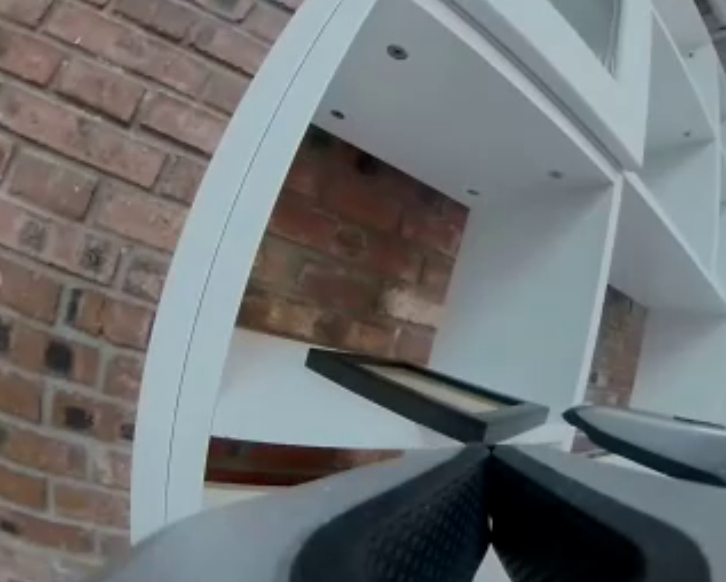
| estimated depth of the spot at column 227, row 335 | 152 mm |
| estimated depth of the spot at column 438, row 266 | 545 mm |
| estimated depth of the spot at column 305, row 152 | 458 mm |
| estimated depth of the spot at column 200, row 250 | 146 mm |
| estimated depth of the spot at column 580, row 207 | 287 mm |
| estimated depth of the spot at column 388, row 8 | 180 mm |
